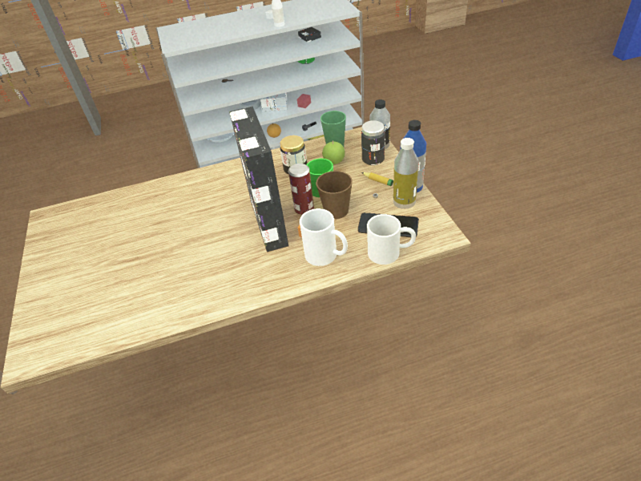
Give the depth of the mug at (387, 244) relative to the camera.
=> Looking through the camera, the mug at (387, 244) is about 1.09 meters away.
Would you say the box at (260, 177) lies more than 0.5 meters from where the camera is? Reply YES or NO.
=> YES.
Estimate, in the real 3D scene, the distance from the cup at (335, 200) to the bottle at (405, 175).
=> As the crow flies, the cup at (335, 200) to the bottle at (405, 175) is 0.18 meters.
For this image, determine the depth of pixel (435, 104).
=> The picture puts pixel (435, 104) at a depth of 2.77 meters.
The box at (260, 177) to the mug at (387, 244), how far?
=> A string stretched from the box at (260, 177) to the mug at (387, 244) would measure 0.32 meters.
Estimate the real-world distance between pixel (305, 439) and pixel (435, 104).
=> Taking depth into account, pixel (305, 439) and pixel (435, 104) are 2.02 meters apart.
